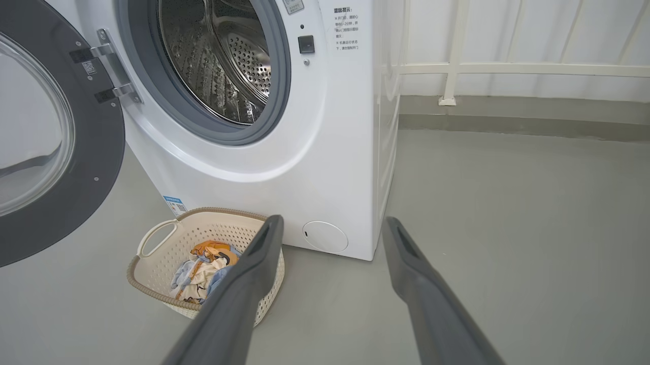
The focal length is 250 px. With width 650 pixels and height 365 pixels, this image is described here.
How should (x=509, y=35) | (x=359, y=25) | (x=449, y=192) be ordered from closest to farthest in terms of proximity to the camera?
(x=359, y=25) → (x=449, y=192) → (x=509, y=35)

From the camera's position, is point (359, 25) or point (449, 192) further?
point (449, 192)

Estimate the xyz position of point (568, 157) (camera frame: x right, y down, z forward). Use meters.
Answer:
(0.824, -0.074, 0.831)

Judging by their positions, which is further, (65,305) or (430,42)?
(430,42)

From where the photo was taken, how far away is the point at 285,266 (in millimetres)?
605

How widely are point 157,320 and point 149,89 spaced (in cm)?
47.8

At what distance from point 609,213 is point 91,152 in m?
1.17

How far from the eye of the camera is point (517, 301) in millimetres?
476

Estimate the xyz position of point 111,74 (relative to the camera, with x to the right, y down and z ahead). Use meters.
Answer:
(-0.390, -0.193, 0.453)

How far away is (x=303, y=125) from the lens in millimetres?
420

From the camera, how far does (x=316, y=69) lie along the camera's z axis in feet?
1.17

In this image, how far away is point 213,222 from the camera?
24.46 inches

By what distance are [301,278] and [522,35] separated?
3.900 feet

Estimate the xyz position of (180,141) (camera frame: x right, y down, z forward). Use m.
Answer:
(-0.309, -0.082, 0.544)

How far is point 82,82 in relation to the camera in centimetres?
41.6

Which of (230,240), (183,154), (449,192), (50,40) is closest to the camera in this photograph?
(50,40)

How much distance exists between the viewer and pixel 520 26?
0.90 metres

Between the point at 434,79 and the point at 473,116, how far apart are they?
0.815ft

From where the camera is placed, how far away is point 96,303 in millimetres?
579

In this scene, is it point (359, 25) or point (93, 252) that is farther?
point (93, 252)

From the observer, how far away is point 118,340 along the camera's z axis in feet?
1.66

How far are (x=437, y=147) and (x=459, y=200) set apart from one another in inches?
12.75

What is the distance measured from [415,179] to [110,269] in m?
0.92
